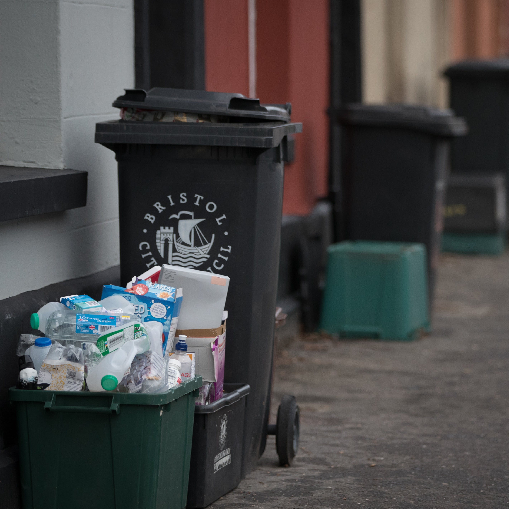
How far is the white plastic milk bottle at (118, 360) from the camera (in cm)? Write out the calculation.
Endpoints: (90, 391), (146, 335)
Physical size ≈ 26.0 cm
Size in pixels = sqrt((146 - 90)^2 + (391 - 335)^2) = 79 px
Focal length ≈ 1940 px
Distance = focal length * physical size / size in pixels = 1940 * 26.0 / 79 = 638.5 cm
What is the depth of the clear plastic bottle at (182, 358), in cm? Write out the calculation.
Endpoints: (175, 338), (190, 379)
Physical size ≈ 15.5 cm
Size in pixels = sqrt((190 - 175)^2 + (379 - 338)^2) = 44 px
Distance = focal length * physical size / size in pixels = 1940 * 15.5 / 44 = 683.4 cm
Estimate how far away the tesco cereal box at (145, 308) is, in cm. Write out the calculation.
Endpoints: (101, 297), (182, 297)
Physical size ≈ 28.9 cm
Size in pixels = 182 - 101 = 81 px
Distance = focal length * physical size / size in pixels = 1940 * 28.9 / 81 = 692.2 cm
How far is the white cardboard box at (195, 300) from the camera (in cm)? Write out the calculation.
Endpoints: (158, 281), (229, 281)
Physical size ≈ 26.5 cm
Size in pixels = 229 - 158 = 71 px
Distance = focal length * physical size / size in pixels = 1940 * 26.5 / 71 = 724.1 cm
